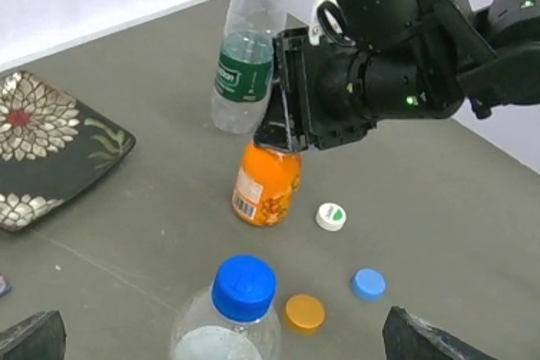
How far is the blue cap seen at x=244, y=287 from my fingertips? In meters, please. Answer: 0.120 m
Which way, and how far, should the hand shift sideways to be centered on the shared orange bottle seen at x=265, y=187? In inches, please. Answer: 1.7 in to the right
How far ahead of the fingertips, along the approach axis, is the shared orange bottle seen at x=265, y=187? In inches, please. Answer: 13.0 in
